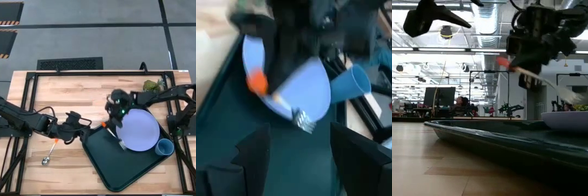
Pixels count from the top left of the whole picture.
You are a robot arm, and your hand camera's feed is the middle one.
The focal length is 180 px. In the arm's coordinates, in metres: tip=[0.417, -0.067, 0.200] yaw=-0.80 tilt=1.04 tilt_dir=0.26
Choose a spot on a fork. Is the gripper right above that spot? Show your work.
Fork: pixel (279, 100)
Spot straight below the gripper: (197, 166)
Gap right in the image ≈ 0.128 m
Gap up in the image ≈ 0.140 m
Image right, in the arm's axes = (cos(yaw), sin(yaw)) = (cos(-0.80), sin(-0.80)) = (0.697, -0.717)
Image up, in the arm's axes = (-sin(yaw), cos(yaw)) = (0.717, 0.697)
Move = gap right * image right + gap up * image up = 0.128 * (0.697, -0.717) + 0.140 * (0.717, 0.697) = (0.190, 0.006) m
Goal = tip + move = (0.417, -0.067) + (0.190, 0.006) = (0.607, -0.061) m
Length of the move = sqrt(0.190^2 + 0.006^2) = 0.190 m
Lined up (within 0.02 m)? 0.190 >= 0.02, so no
